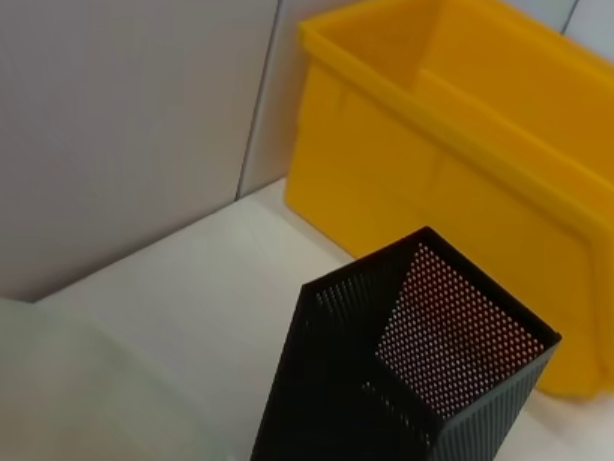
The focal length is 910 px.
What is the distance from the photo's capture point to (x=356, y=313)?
36.8cm

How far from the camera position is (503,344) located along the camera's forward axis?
1.172 feet

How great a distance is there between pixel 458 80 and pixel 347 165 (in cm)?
12.4

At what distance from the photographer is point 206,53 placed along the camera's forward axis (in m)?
0.426

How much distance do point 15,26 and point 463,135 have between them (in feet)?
0.637

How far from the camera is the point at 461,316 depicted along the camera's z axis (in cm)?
36.8

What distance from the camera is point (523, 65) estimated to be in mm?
529

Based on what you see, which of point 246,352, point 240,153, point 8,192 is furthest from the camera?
point 240,153

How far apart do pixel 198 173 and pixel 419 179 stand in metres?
0.116

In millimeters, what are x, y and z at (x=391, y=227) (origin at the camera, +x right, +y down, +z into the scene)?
(44, -1, 473)

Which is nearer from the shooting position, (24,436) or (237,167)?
(24,436)

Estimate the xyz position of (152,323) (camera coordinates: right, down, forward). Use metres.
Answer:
(-0.072, 0.044, 0.439)

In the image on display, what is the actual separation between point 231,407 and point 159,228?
113 mm

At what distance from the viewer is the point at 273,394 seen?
0.360 m

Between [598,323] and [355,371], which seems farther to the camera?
[598,323]

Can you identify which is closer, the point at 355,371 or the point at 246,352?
the point at 355,371

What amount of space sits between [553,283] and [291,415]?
0.141 m

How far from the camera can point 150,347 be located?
42.8cm

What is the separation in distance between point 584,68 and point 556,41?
2.3 centimetres

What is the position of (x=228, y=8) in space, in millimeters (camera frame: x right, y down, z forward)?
(-36, -102, 419)

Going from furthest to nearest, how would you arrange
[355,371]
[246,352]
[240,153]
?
[240,153] → [246,352] → [355,371]

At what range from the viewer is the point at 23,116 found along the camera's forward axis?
36.7 cm

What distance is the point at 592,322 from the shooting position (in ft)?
1.356
